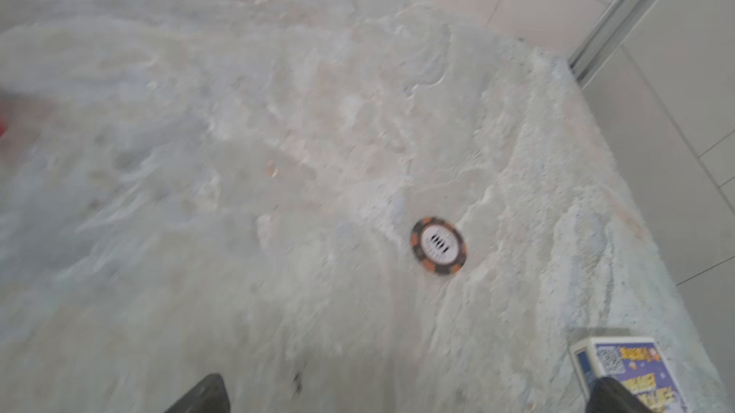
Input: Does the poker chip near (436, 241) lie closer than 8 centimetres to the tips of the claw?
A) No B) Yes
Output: A
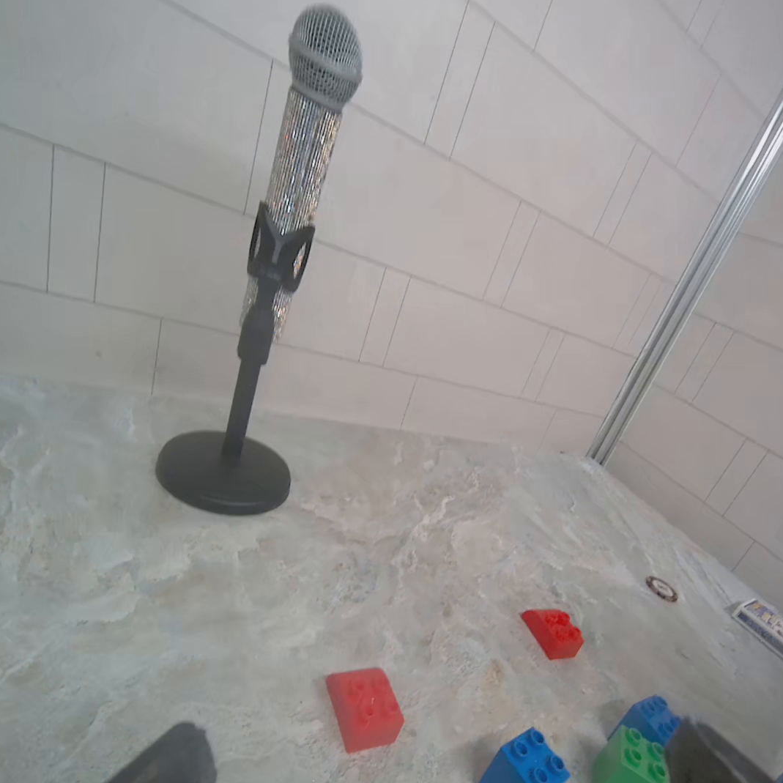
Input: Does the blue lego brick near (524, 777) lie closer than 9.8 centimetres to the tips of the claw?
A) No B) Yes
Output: A
